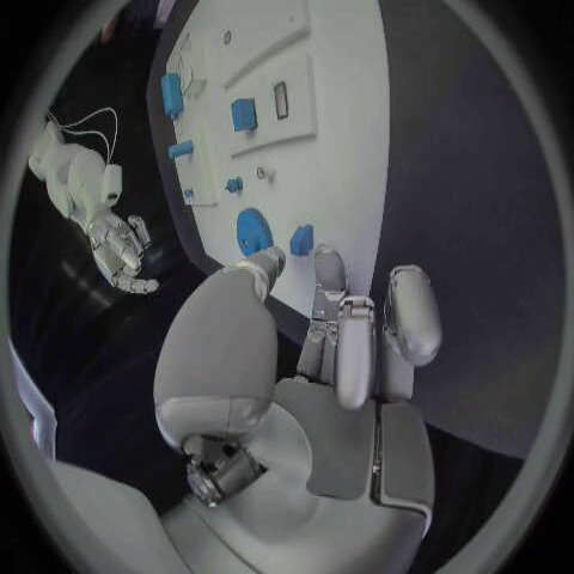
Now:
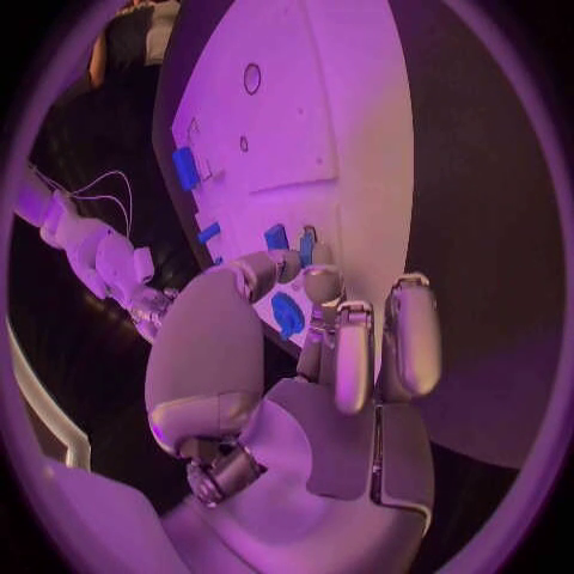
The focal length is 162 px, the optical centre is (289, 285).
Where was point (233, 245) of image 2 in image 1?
[204, 165]
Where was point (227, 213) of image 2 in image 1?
[203, 126]
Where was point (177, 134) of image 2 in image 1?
[170, 68]
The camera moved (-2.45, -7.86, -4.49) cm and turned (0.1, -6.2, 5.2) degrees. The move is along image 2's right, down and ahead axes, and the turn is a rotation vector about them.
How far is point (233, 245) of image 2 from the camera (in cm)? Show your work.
Match in image 1: (204, 165)
Lens distortion: too large to triangulate
Depth by eye ≈ 25.5 cm
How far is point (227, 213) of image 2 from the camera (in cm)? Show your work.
Match in image 1: (203, 126)
Lens distortion: too large to triangulate
Depth by eye ≈ 22.1 cm
